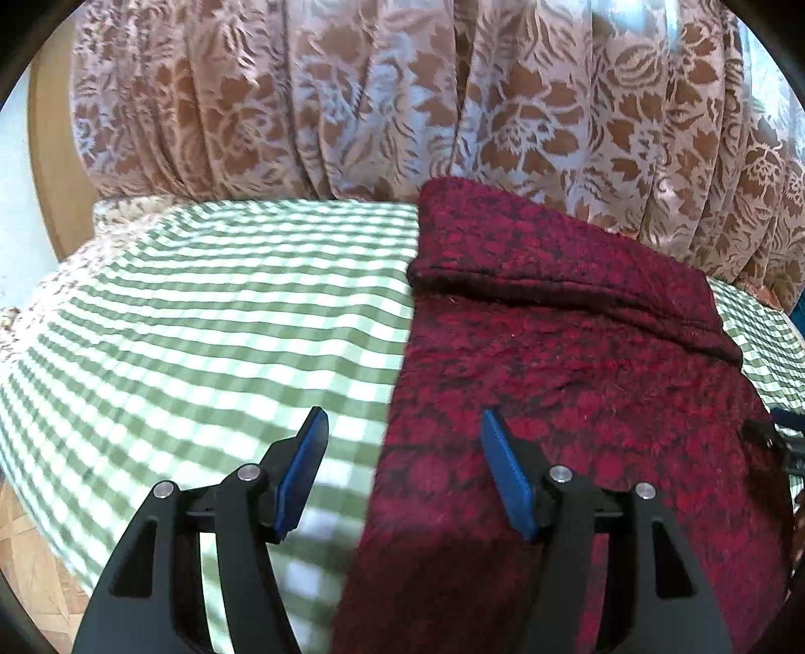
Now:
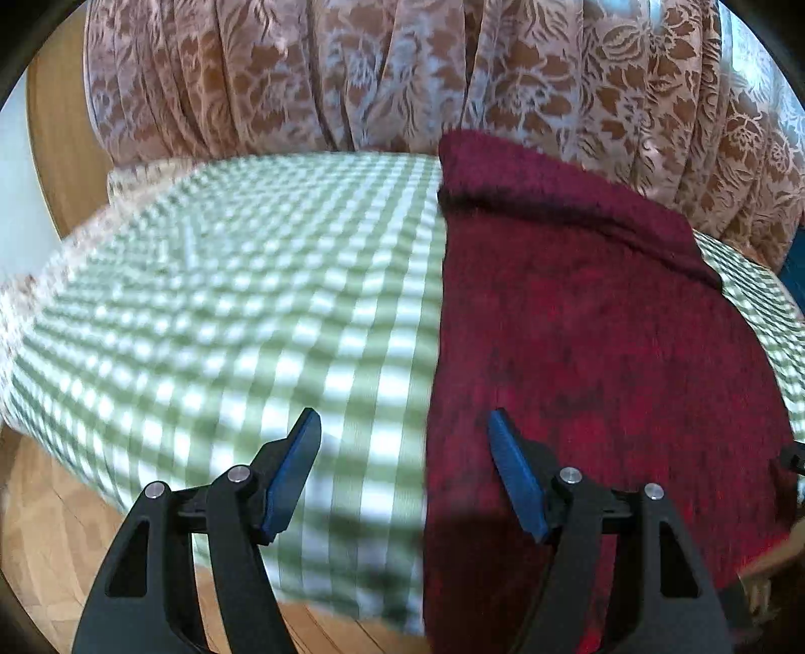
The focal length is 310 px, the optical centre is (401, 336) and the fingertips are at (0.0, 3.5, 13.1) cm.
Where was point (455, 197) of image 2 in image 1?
[427, 282]
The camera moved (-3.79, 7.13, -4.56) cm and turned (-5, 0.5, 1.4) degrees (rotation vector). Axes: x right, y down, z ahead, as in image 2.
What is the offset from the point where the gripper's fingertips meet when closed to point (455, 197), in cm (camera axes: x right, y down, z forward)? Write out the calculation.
Same point in image 1: (427, 282)
Lens distortion: too large to triangulate
Depth by eye ≈ 28.4 cm
Right of the camera ≈ 5.4 cm
Down from the camera ≈ -13.9 cm
Offset = (right, down, depth) − fingertips = (5.4, -13.9, 28.4) − (0.0, 3.5, 13.1) = (5.4, -17.4, 15.3) cm
Between the fingers? no
